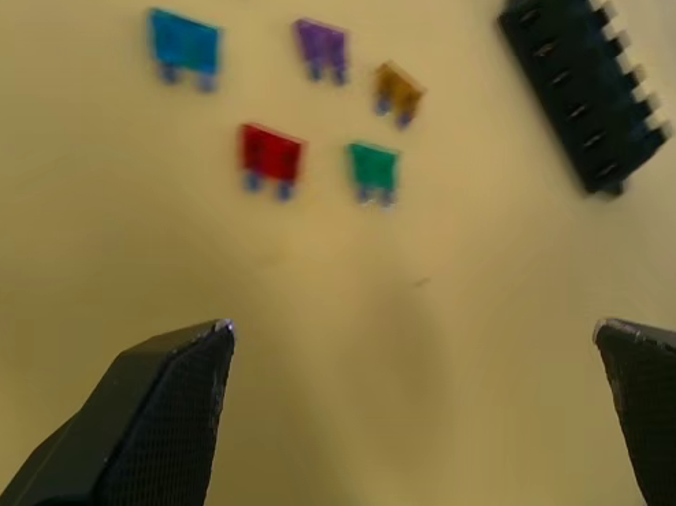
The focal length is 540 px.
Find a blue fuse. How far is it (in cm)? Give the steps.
Pixel: (184, 44)
Opposite edges: (153, 43), (217, 58)
Size in pixels = sqrt((217 - 153)^2 + (58 - 43)^2) = 66 px
Real size: about 1.8 cm
Distance from the camera = focal length * real size / size in pixels = 540 * 1.8 / 66 = 14.7 cm
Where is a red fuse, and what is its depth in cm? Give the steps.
Pixel: (270, 153)
Opposite edges: (241, 154), (298, 170)
Size in pixels = sqrt((298 - 241)^2 + (170 - 154)^2) = 59 px
Real size: about 1.8 cm
Distance from the camera = focal length * real size / size in pixels = 540 * 1.8 / 59 = 16.5 cm
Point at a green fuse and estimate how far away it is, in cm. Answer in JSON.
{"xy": [372, 160], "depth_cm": 18.5}
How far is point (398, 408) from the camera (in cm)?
16.3
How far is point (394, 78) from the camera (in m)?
0.200
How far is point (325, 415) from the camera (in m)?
0.146
